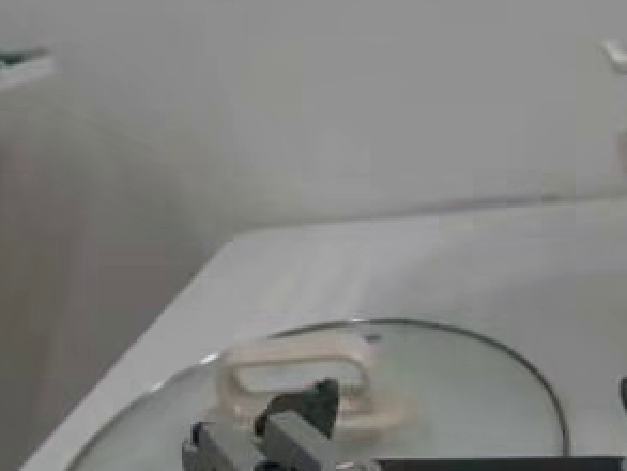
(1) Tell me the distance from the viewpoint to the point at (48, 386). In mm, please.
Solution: 950 mm.
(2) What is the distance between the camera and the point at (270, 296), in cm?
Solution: 62.1 cm.
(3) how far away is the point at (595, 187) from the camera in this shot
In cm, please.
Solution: 68.6 cm.
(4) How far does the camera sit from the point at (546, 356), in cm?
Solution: 44.7 cm.
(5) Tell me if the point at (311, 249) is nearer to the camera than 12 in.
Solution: No.
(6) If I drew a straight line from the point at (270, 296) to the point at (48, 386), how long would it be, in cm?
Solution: 45.8 cm.
